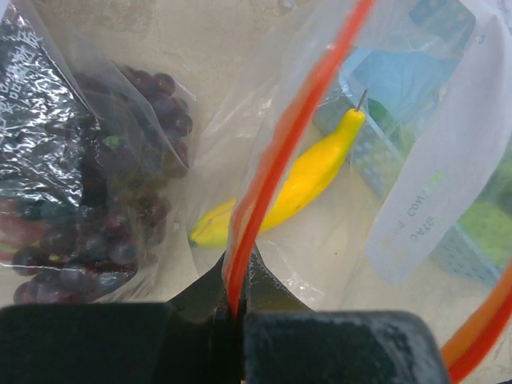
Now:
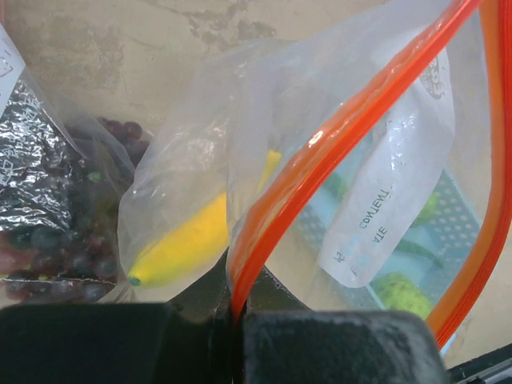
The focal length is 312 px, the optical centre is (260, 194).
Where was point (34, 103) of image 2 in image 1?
[31, 39]
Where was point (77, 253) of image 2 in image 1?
[90, 234]
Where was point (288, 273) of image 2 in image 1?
[333, 261]
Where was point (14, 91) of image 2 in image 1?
[5, 21]
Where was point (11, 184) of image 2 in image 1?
[5, 148]
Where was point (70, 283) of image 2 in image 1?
[82, 270]
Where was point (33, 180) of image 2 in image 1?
[32, 144]
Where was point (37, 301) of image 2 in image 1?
[44, 286]
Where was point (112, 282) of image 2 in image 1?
[131, 271]
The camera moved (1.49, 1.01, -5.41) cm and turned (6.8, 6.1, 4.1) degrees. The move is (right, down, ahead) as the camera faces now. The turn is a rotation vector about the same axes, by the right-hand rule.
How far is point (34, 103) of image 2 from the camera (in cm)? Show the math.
Same point in image 1: (31, 39)
Lens distortion: small
Corrected for the turn = (31, 39) rotated by (-6.8, -6.1, -4.1) degrees = (-21, 90)
Parallax in x = -21 - 34 = -55 px
Pixels from centre = -21 - 260 = -281 px
Depth = (focal length * move right - pixels from centre * move ahead) / parallax = (312 * 1.49 - (-281) * (-5.41)) / (-55) = (464.88 - 1520.21) / (-55) = -1055.33 / (-55) = 19.2 cm
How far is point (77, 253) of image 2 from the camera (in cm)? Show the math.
Same point in image 1: (90, 234)
Lens distortion: small
Corrected for the turn = (90, 234) rotated by (-6.8, -6.1, -4.1) degrees = (44, 291)
Parallax in y = 291 - 253 = 38 px
Pixels from centre = 291 - 194 = 97 px
Depth = (focal length * move down - pixels from centre * move ahead) / parallax = (312 * 1.01 - 97 * (-5.41)) / 38 = (315.12 - (-524.77)) / 38 = 839.89 / 38 = 22.1 cm
